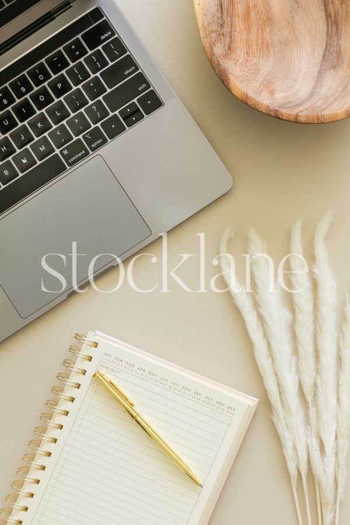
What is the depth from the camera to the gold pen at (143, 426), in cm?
60.9
